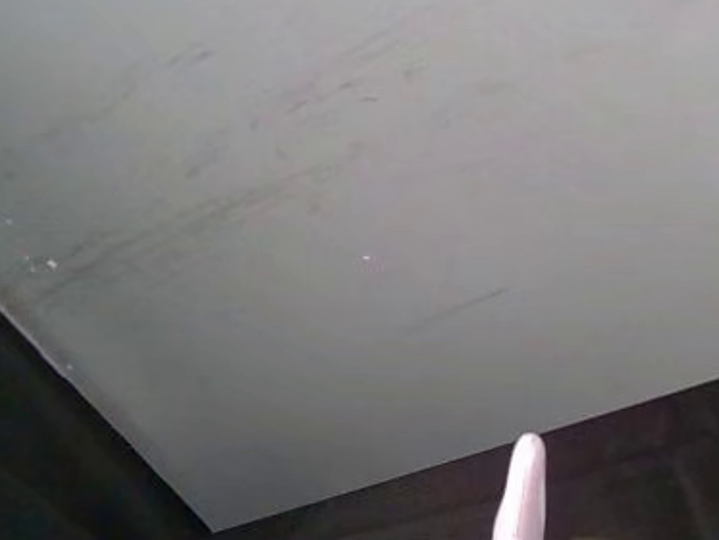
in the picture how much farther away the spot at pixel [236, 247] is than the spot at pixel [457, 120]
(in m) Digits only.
0.128
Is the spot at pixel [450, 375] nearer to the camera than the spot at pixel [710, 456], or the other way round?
spot at pixel [710, 456]
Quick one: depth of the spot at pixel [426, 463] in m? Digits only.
0.898
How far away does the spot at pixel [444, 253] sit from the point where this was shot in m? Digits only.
0.754
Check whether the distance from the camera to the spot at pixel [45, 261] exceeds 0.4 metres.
yes
